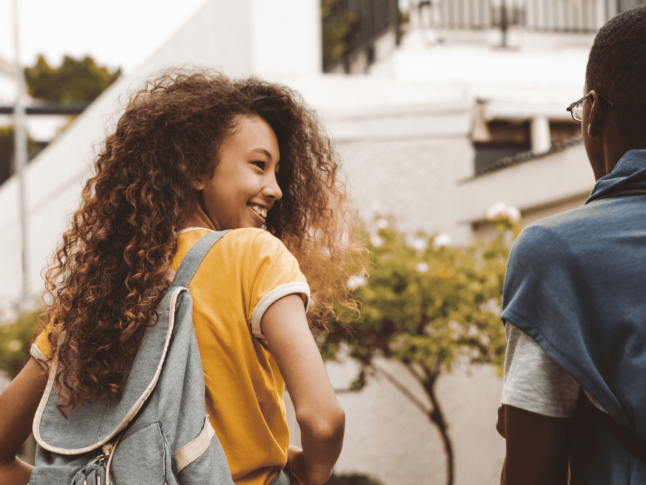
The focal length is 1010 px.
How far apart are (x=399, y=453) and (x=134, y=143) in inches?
236

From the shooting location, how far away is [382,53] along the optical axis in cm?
1151

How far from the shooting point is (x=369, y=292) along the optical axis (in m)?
5.88

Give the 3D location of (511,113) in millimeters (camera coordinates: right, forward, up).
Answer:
(1451, 7710, 986)

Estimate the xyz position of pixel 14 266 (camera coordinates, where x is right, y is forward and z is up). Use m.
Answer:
(-5.84, 19.15, -0.46)

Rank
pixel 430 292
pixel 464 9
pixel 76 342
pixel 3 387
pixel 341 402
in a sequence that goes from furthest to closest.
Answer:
pixel 3 387
pixel 464 9
pixel 341 402
pixel 430 292
pixel 76 342

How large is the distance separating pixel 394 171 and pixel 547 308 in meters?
6.44

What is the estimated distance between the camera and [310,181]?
2.24 metres

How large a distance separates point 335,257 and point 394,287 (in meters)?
3.83

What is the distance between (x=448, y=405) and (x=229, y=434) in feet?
19.5

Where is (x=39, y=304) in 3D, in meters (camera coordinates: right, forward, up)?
(-3.37, 12.00, -0.73)

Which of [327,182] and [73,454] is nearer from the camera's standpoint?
[73,454]

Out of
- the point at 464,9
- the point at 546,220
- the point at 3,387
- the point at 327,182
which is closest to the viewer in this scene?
the point at 546,220

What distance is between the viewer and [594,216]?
1.50 m

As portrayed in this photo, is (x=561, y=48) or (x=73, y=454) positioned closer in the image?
(x=73, y=454)

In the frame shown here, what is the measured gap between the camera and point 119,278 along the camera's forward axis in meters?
1.86

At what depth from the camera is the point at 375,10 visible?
475 inches

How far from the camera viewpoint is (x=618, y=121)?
1629 mm

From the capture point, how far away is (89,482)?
5.50ft

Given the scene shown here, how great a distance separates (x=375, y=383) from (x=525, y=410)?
6.25 m

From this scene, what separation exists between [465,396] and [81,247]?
5799mm

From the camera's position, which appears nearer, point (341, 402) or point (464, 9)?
point (341, 402)

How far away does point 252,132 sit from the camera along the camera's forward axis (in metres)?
2.03
